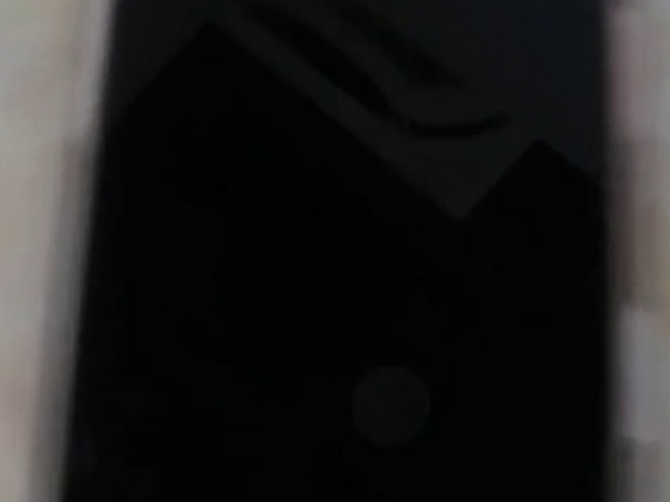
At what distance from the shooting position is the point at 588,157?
0.510ft

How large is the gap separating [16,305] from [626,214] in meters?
0.084

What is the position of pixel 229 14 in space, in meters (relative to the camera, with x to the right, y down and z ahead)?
(-0.015, -0.034, 0.162)

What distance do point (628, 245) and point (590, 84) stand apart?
23 mm

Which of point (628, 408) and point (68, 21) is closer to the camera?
point (628, 408)

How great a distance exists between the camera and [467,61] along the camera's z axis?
0.522 ft

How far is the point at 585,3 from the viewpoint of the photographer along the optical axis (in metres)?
0.162

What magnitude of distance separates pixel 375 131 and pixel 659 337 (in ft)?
0.154

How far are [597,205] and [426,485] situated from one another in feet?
0.146

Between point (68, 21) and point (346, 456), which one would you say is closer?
point (346, 456)

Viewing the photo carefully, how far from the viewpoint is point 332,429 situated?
0.143m

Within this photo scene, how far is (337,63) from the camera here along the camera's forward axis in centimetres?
15.9

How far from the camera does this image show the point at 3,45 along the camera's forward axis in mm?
166

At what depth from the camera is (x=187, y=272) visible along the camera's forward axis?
0.492ft

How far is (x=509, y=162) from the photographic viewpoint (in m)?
0.154

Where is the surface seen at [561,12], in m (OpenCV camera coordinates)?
(0.032, -0.034, 0.161)

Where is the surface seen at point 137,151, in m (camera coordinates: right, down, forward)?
(-0.027, -0.014, 0.156)

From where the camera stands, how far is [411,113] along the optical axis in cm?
15.7

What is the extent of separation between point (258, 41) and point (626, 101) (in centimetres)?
5.3

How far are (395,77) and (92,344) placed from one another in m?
0.055
